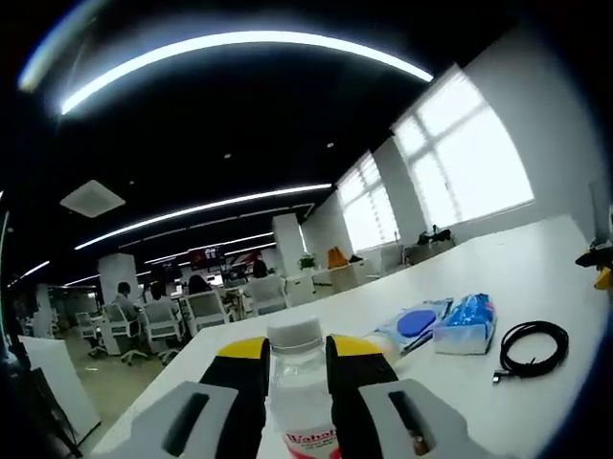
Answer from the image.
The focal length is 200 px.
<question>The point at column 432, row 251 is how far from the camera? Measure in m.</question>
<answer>About 2.121 metres.</answer>
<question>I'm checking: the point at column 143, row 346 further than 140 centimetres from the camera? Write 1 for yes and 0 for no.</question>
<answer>1</answer>
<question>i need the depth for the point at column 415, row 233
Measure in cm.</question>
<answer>About 279.4 centimetres.</answer>
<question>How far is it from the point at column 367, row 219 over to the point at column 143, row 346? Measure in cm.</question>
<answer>About 509.4 centimetres.</answer>
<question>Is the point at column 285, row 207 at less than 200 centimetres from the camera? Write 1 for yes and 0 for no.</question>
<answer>0</answer>
